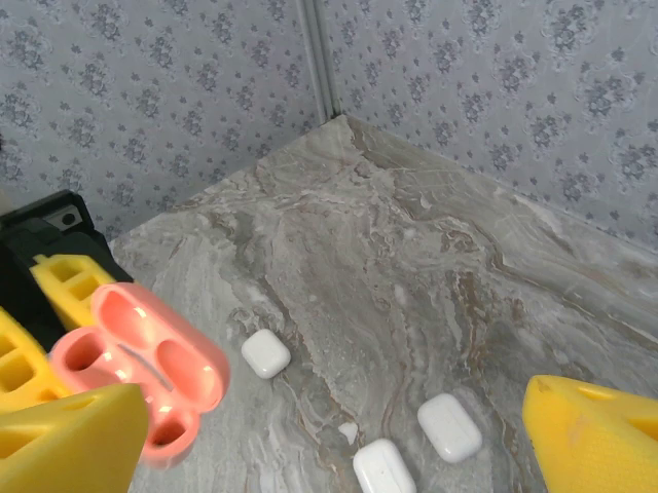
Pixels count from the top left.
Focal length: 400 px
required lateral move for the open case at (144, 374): Left.
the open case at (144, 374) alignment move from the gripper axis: Left 7 centimetres, then down 3 centimetres.
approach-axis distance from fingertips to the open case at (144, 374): 4 centimetres.
